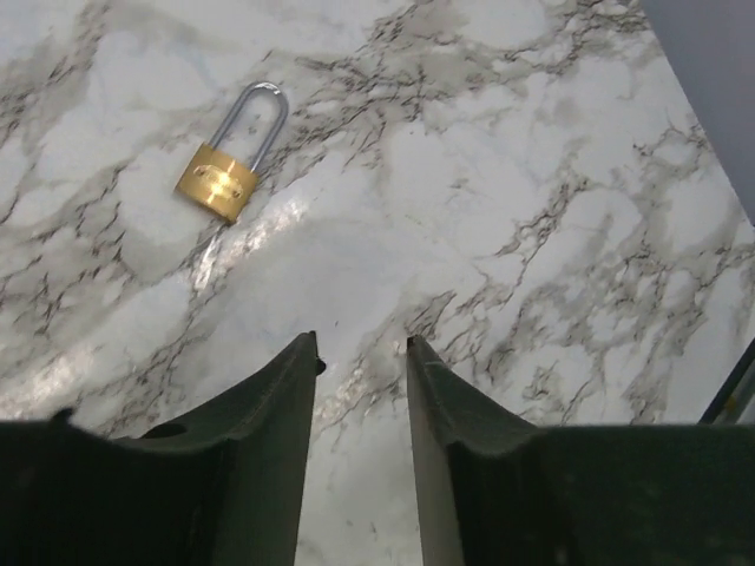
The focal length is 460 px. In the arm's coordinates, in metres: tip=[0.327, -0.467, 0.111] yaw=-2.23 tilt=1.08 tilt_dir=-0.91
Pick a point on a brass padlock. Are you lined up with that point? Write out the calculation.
Brass padlock: pixel (218, 181)
Spot straight below the gripper: (292, 351)
Offset right in the image: about -0.041 m
Offset up in the image: about 0.077 m
Image right, in the arm's axes = (cos(yaw), sin(yaw)) = (cos(-2.23), sin(-2.23)) = (-0.612, -0.790)
Image up, in the arm's axes = (-sin(yaw), cos(yaw)) = (0.790, -0.612)
Move = offset right * image right + offset up * image up = -0.041 * (-0.612, -0.790) + 0.077 * (0.790, -0.612) = (0.086, -0.015) m
New position = tip + move = (0.327, -0.467) + (0.086, -0.015) = (0.413, -0.482) m
Distance to move = sqrt(0.086^2 + (-0.015)^2) = 0.087 m
Lined up (within 0.02 m)? 0.087 >= 0.02, so no
